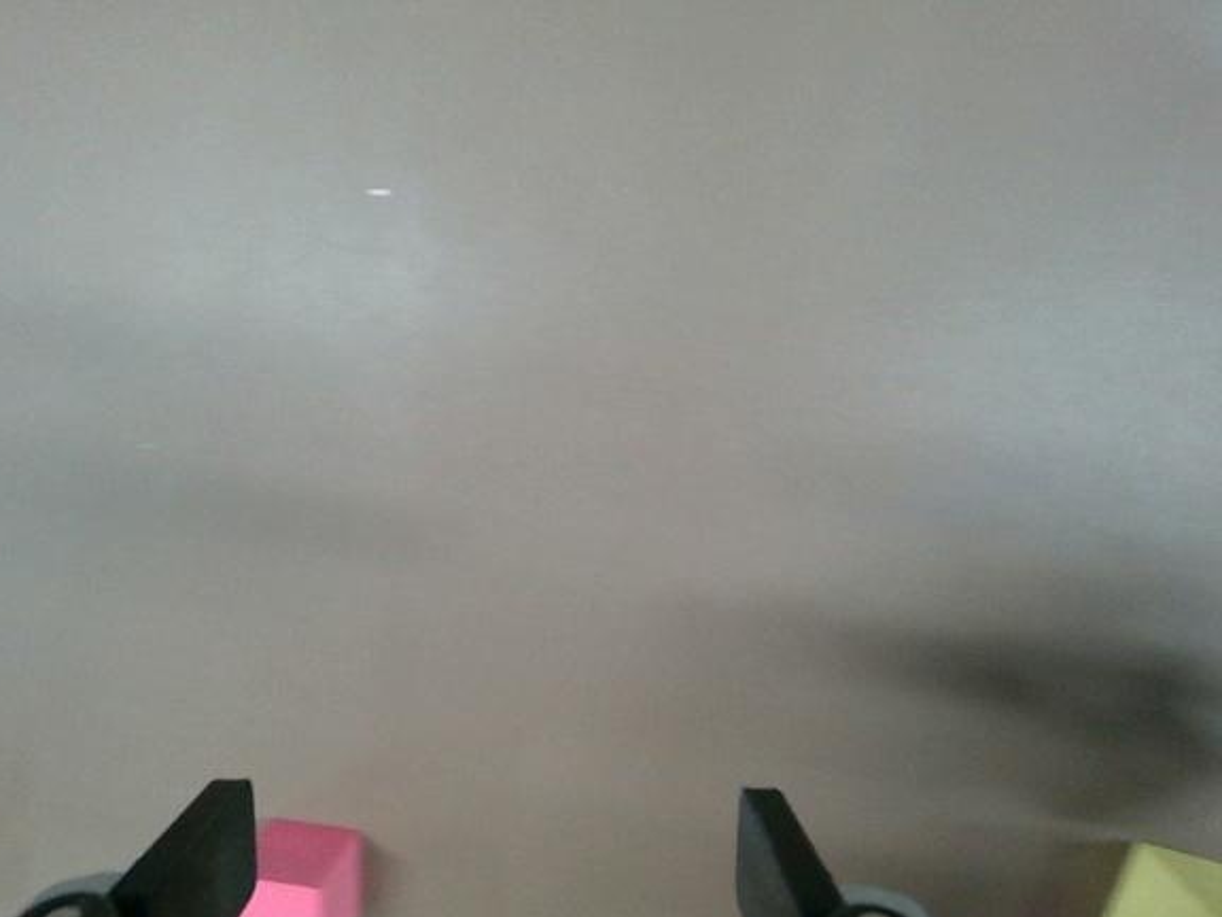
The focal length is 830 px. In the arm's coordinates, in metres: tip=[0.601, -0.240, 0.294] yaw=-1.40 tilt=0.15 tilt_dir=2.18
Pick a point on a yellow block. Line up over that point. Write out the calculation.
Yellow block: pixel (1163, 913)
Where the gripper would land: (603, 549)
Error right in the picture ≈ 0.286 m
Error up in the picture ≈ -0.179 m
Picture right, in the arm's axes = (cos(yaw), sin(yaw)) = (cos(-1.40), sin(-1.40)) = (0.170, -0.985)
Picture up, in the arm's axes = (-sin(yaw), cos(yaw)) = (0.985, 0.170)
Move = error right × picture right + error up × picture up = 0.286 × (0.170, -0.985) + (-0.179) × (0.985, 0.170) = (-0.128, -0.312) m
New position = tip + move = (0.601, -0.240) + (-0.128, -0.312) = (0.473, -0.552) m
Distance to move = √((-0.128)² + (-0.312)²) = 0.337 m
Lined up before moving (within 0.02 m)? 0.337 ≥ 0.02, so no
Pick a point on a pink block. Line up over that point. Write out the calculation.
Pink block: pixel (300, 913)
Where the gripper would land: (603, 549)
Error right in the picture ≈ -0.168 m
Error up in the picture ≈ -0.200 m
Picture right, in the arm's axes = (cos(yaw), sin(yaw)) = (cos(-1.40), sin(-1.40)) = (0.170, -0.985)
Picture up, in the arm's axes = (-sin(yaw), cos(yaw)) = (0.985, 0.170)
Move = error right × picture right + error up × picture up = -0.168 × (0.170, -0.985) + (-0.200) × (0.985, 0.170) = (-0.226, 0.131) m
New position = tip + move = (0.601, -0.240) + (-0.226, 0.131) = (0.375, -0.109) m
Distance to move = √((-0.226)² + 0.131²) = 0.261 m
Lined up before moving (within 0.02 m)? 0.261 ≥ 0.02, so no
